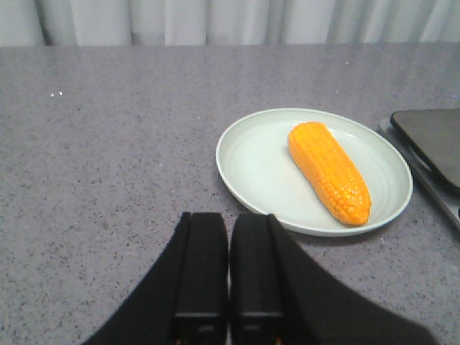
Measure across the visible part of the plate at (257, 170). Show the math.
True span ≈ 19.2 cm
Opposite edges: (216, 148), (410, 196)
Span in pixels = √((410 − 216)² + (196 − 148)²) = 200 px
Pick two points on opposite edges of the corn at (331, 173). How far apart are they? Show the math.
True span ≈ 4.4 cm
Opposite edges: (312, 186), (351, 161)
Span in pixels = √((351 − 312)² + (186 − 161)²) = 46 px
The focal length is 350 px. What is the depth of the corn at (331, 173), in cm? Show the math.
Distance = focal length × true span / span in pixels = 350 × 4.4 / 46 = 33.5 cm
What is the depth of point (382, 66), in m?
0.628
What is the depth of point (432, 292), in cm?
28.0
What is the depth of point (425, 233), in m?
0.329
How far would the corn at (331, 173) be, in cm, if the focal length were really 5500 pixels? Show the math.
Distance = focal length × true span / span in pixels = 5500 × 4.4 / 46 = 526.1 cm
